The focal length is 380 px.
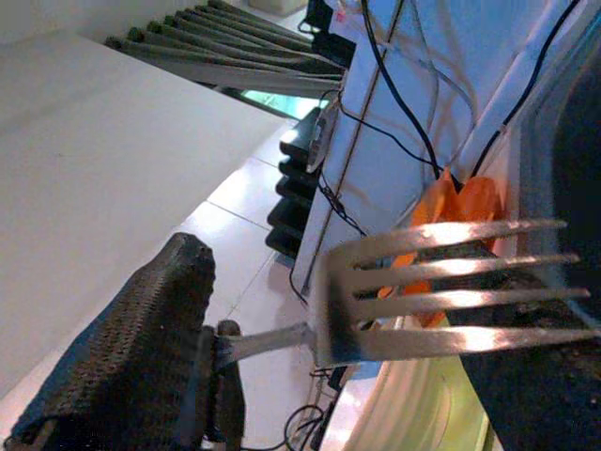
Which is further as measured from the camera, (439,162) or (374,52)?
(439,162)

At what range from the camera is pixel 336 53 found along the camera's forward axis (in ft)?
1.95

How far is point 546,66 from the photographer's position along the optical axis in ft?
1.40

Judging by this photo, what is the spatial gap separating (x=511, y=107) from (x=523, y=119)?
0.06 metres

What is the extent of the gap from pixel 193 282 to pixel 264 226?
38.23 inches

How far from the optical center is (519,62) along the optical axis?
0.45 m

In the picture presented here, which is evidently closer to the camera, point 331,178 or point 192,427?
point 192,427

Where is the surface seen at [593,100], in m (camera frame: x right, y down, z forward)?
(0.270, -0.110, 0.344)

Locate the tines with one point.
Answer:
(451, 301)

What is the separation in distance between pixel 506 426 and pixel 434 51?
1.669 feet

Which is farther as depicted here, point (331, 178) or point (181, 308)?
point (331, 178)

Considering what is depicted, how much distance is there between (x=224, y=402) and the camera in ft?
0.57

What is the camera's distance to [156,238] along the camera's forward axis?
97.7 centimetres

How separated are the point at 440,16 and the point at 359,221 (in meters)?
0.38

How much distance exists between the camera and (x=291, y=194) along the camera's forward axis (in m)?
0.84

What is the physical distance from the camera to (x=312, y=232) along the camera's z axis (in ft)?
2.67

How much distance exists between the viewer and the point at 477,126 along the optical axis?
51.9cm

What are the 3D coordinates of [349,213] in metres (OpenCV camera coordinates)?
(0.095, -0.010, 0.733)
